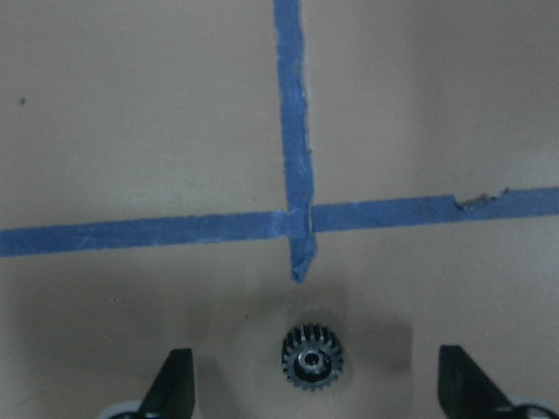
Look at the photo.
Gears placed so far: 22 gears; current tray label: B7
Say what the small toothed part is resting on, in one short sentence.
It is resting on a plain, dull greyish-beige surface.
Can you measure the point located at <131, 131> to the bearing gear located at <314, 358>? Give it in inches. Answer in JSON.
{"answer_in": 4.1}
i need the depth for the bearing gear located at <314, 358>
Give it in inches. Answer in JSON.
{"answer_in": 5.8}
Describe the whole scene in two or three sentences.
A plain greyish-beige surface is marked with strips of blue tape that cross near the middle. A small dark gear with a hole in its center sits below the crossing. Dark gripper fingers show at the bottom left and bottom right edges.
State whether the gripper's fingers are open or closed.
Open
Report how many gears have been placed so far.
22 gears
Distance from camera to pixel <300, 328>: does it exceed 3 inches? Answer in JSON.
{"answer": true}
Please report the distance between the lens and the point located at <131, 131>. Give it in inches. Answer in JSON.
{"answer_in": 5.5}
